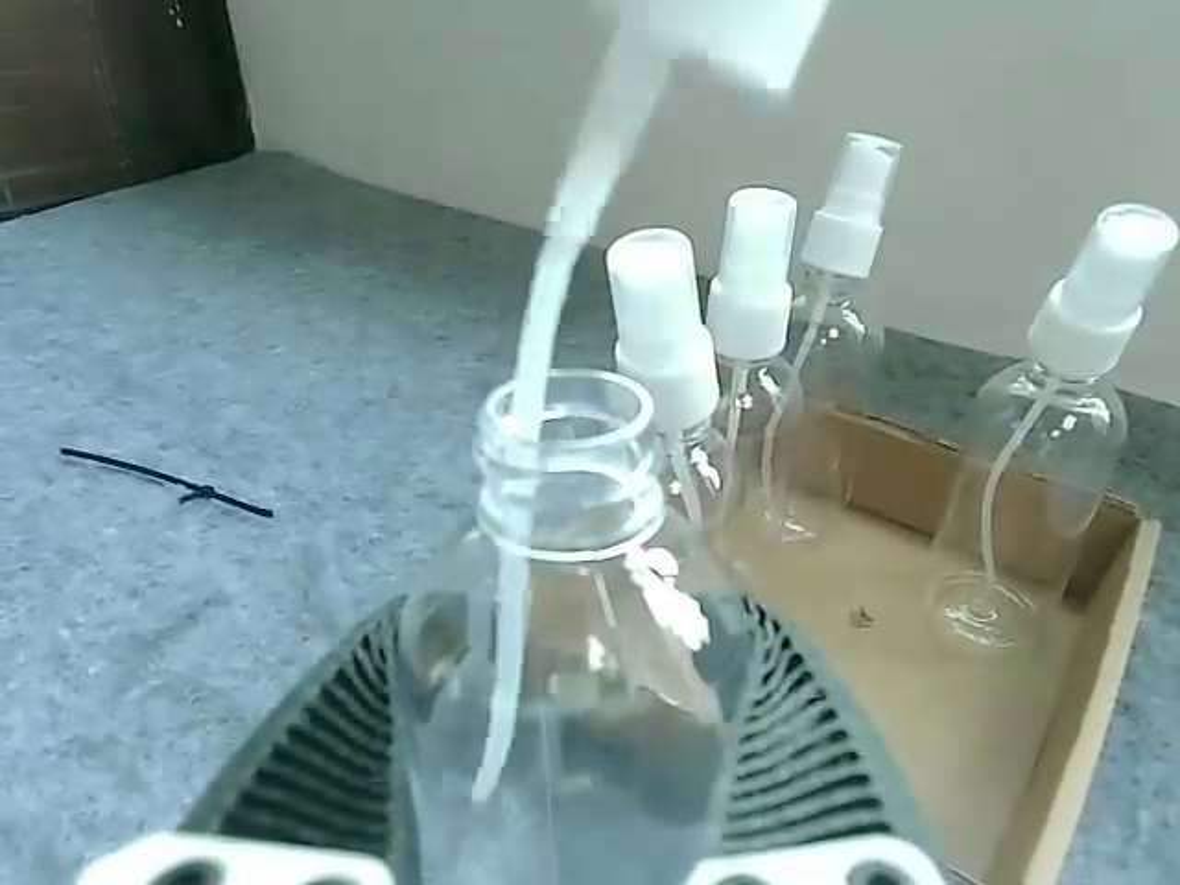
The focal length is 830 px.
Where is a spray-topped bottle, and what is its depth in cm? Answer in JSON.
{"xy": [834, 345], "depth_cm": 27.2}
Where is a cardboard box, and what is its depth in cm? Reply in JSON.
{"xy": [992, 738], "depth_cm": 24.7}
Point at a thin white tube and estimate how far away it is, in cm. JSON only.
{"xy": [1042, 401], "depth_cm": 22.8}
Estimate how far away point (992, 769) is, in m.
0.24
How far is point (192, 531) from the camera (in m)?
0.32
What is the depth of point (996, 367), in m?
0.43
